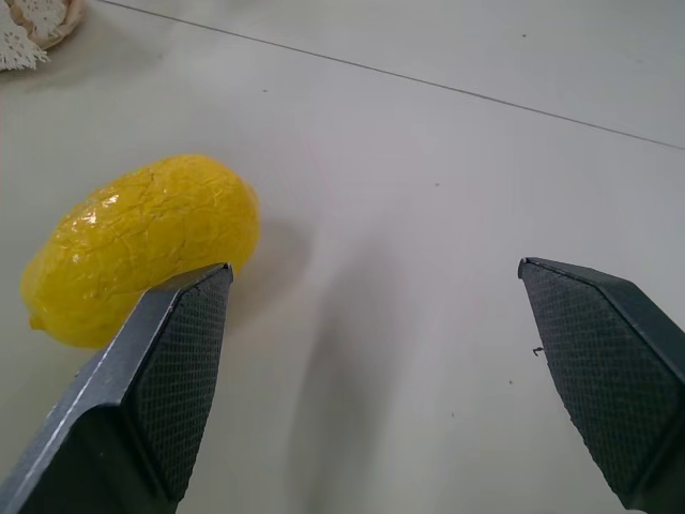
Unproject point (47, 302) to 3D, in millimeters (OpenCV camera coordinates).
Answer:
(-77, 12, 111)

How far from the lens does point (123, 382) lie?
0.187 ft

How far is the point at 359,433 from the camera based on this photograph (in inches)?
4.92

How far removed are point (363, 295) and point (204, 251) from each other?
6.0cm

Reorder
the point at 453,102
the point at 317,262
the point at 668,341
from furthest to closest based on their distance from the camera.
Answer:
the point at 453,102
the point at 317,262
the point at 668,341

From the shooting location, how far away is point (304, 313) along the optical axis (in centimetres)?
14.8

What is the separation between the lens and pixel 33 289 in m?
0.112

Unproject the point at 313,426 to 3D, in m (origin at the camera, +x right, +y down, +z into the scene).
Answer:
(-0.007, 0.050, 0.125)

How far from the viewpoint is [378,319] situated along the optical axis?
0.149 meters

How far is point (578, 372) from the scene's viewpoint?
78 mm

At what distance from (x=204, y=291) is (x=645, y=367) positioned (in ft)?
0.247

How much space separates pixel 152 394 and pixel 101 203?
0.262 ft

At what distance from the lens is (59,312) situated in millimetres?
111

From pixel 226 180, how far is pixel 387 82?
0.518 ft

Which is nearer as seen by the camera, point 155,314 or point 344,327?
point 155,314

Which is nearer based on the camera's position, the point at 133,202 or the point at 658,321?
the point at 658,321

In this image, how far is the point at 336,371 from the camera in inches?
5.37

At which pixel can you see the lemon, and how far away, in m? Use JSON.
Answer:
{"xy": [145, 246], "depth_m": 0.115}
